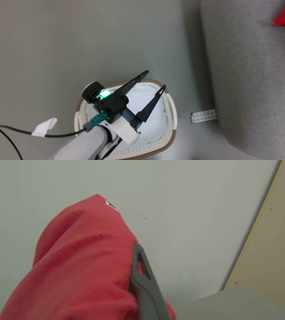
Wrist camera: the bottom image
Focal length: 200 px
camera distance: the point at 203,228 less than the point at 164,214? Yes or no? no
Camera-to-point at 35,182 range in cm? ~37.1cm
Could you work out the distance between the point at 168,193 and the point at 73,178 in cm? ~28.3cm
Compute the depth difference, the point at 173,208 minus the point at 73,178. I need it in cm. ~20.9cm
